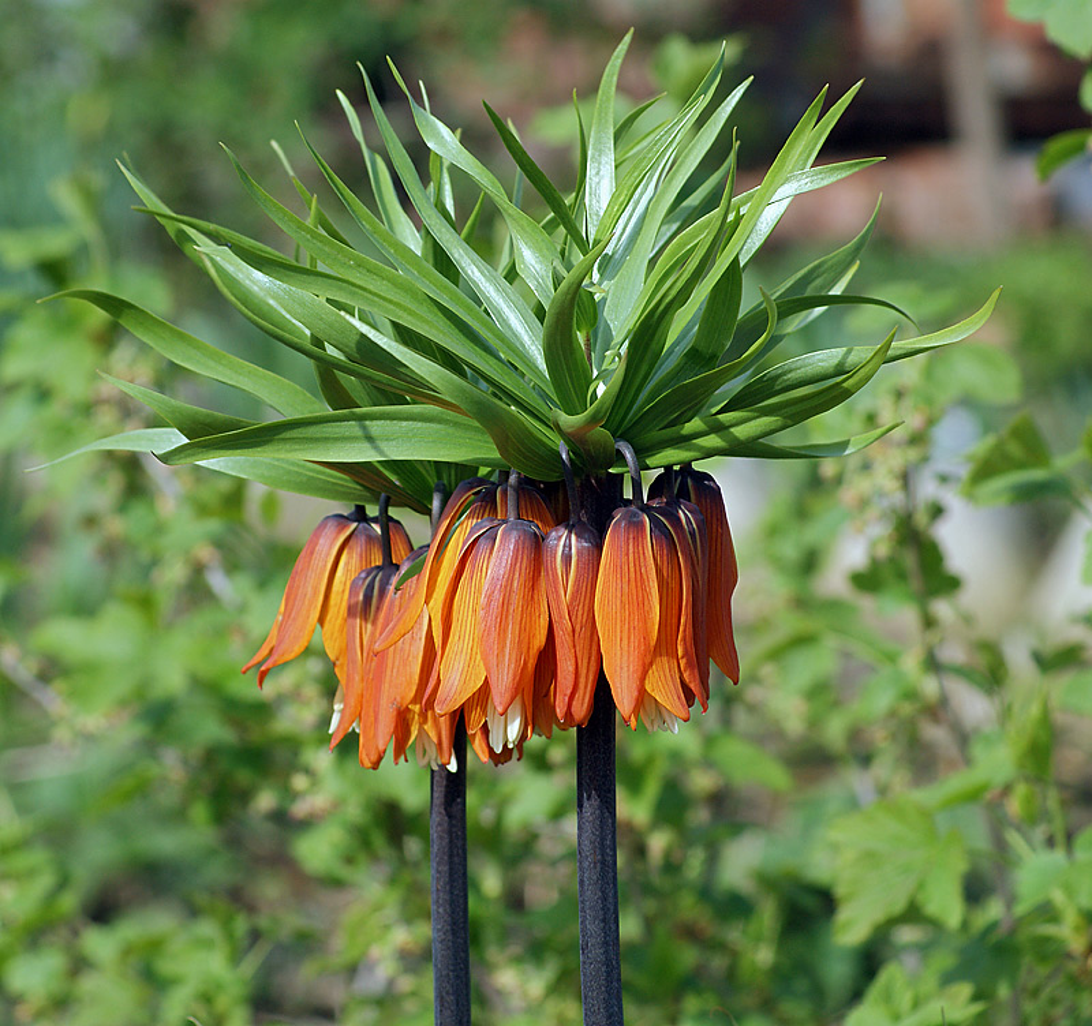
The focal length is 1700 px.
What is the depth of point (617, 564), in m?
0.447
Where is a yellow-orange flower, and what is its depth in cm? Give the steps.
Position in the image: (494, 628)
Endpoints: (486, 751), (513, 480)
Span in the image = sqrt((513 - 486)**2 + (751 - 480)**2) = 272 px
Real span ~ 7.3 cm
Distance from the camera = focal length * real span / span in the image = 1700 * 7.3 / 272 = 45.6 cm
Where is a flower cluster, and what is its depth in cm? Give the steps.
Position in the image: (515, 614)
Endpoints: (245, 667), (732, 585)
Span in the image = sqrt((732 - 245)**2 + (667 - 585)**2) = 494 px
Real span ~ 13.4 cm
Distance from the camera = focal length * real span / span in the image = 1700 * 13.4 / 494 = 46.1 cm
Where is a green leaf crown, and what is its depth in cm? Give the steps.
Position in the image: (523, 310)
Endpoints: (120, 385), (994, 296)
Span in the image = sqrt((994 - 120)**2 + (385 - 296)**2) = 879 px
Real span ~ 24.3 cm
Distance from the camera = focal length * real span / span in the image = 1700 * 24.3 / 879 = 47.0 cm
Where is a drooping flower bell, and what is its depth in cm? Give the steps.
Position in the image: (655, 606)
Endpoints: (623, 442), (658, 726)
Span in the image = sqrt((658 - 623)**2 + (726 - 442)**2) = 286 px
Real span ~ 7.6 cm
Distance from the camera = focal length * real span / span in the image = 1700 * 7.6 / 286 = 45.2 cm
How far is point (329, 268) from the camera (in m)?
0.465
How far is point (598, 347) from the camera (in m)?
0.490
